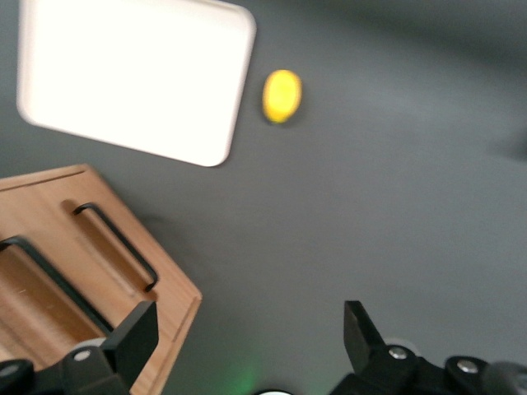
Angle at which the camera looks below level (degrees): 76 degrees
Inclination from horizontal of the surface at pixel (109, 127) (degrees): 0 degrees
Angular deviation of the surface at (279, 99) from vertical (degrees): 79 degrees
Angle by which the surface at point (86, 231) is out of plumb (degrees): 0 degrees
